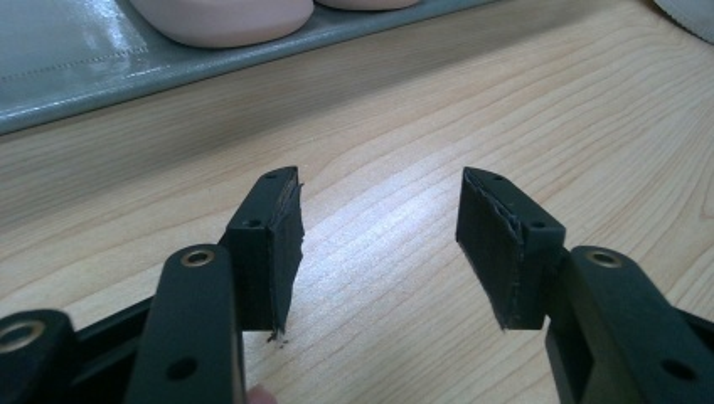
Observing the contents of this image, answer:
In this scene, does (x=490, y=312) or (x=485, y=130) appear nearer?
(x=490, y=312)

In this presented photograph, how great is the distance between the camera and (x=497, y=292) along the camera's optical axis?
8.7cm

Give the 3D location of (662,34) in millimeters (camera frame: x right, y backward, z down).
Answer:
(265, -312, -144)

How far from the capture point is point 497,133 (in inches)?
8.03

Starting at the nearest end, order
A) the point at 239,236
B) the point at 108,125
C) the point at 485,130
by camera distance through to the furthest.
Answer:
the point at 239,236 < the point at 108,125 < the point at 485,130

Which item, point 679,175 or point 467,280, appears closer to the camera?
point 467,280

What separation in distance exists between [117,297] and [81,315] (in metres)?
0.011

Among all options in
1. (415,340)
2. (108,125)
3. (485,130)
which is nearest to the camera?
(415,340)

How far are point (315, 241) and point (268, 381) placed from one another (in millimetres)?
53

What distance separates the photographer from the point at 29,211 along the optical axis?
0.434ft

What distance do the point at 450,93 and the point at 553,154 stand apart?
6.7 centimetres

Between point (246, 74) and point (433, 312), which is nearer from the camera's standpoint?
point (433, 312)

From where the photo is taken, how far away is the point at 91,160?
0.147 meters

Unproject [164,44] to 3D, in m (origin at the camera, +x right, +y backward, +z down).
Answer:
(-0.096, -0.182, -0.079)

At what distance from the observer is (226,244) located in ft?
0.261

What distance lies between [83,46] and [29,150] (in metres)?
0.060

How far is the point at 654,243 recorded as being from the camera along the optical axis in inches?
7.28

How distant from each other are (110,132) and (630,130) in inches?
11.50

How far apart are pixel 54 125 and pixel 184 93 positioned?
54mm

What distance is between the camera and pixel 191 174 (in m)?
0.153

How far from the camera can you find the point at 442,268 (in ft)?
0.503

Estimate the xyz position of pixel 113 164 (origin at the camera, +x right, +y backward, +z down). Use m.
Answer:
(-0.099, -0.148, -0.015)

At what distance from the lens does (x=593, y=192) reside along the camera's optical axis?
0.195 m
